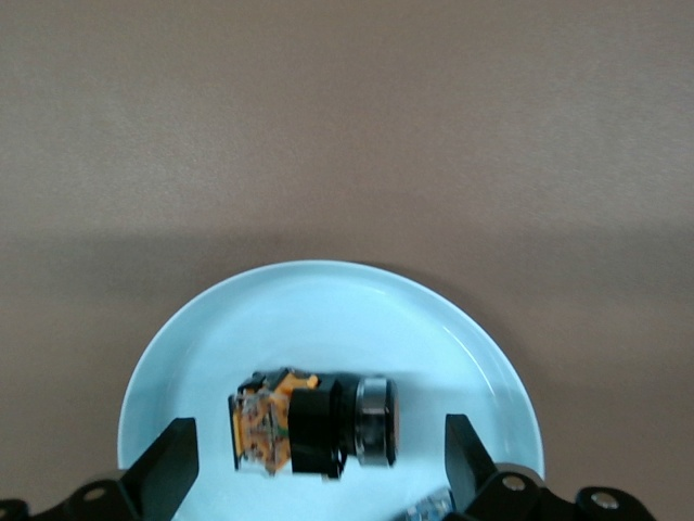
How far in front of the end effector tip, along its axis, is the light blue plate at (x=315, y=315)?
2.9 centimetres forward.

